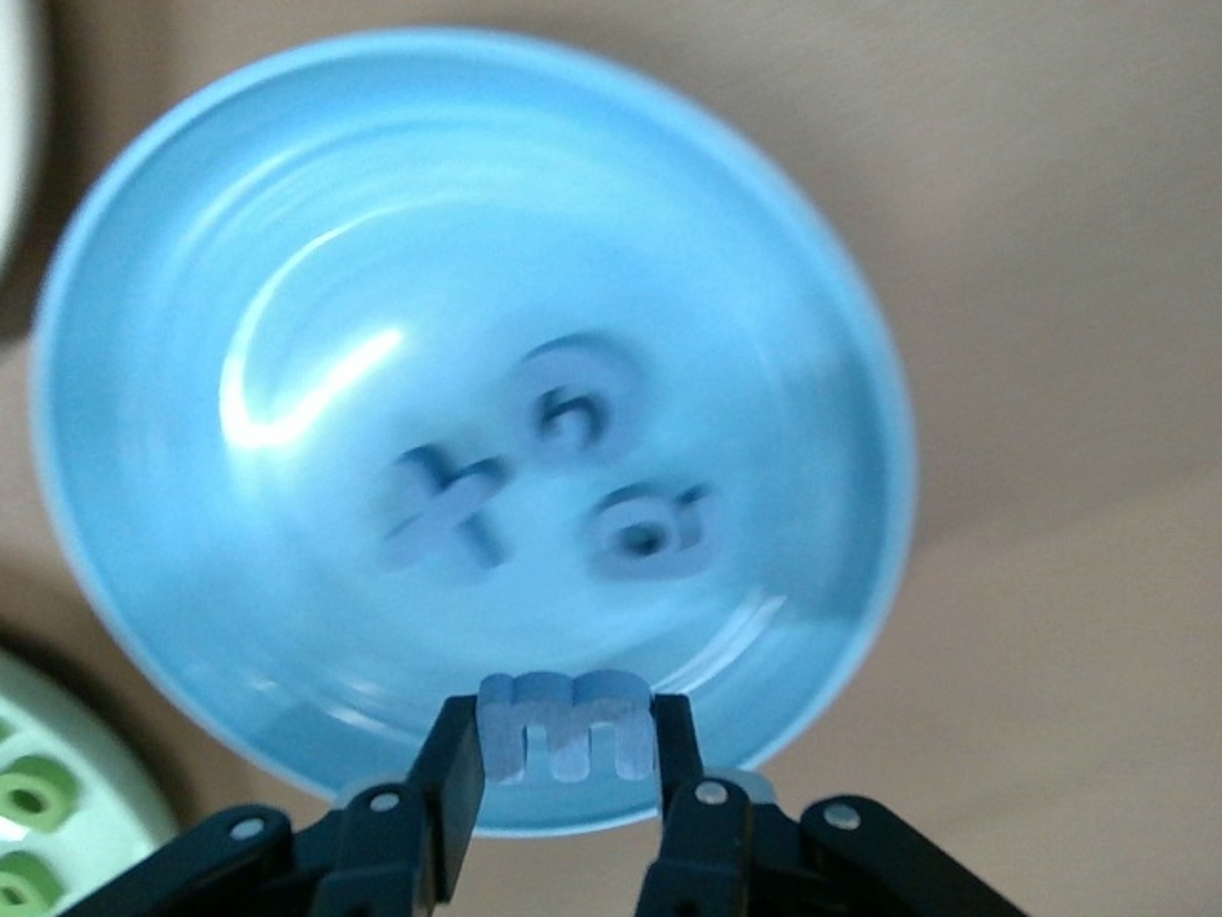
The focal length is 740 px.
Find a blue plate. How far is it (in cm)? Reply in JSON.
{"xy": [455, 363], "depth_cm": 17.3}
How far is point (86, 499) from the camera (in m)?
0.177
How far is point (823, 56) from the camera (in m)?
0.150
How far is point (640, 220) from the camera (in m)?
0.159
